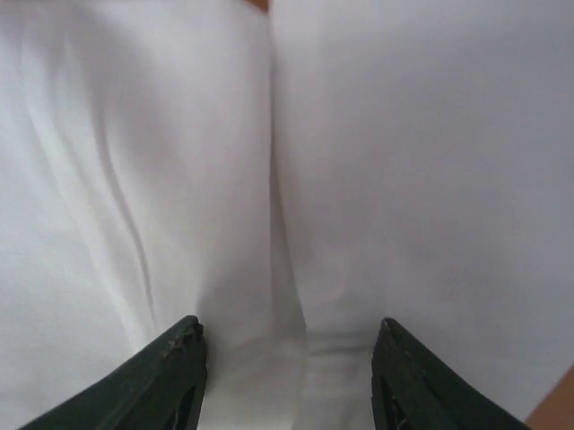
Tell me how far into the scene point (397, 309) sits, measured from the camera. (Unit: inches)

3.7

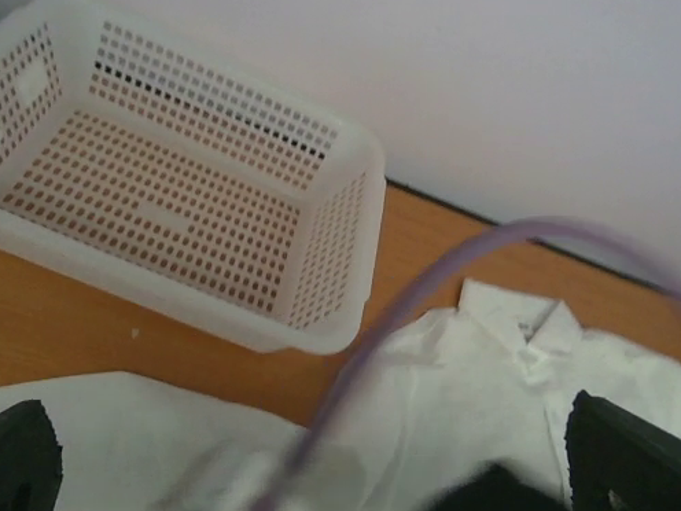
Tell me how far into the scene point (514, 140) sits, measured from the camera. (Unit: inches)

25.4

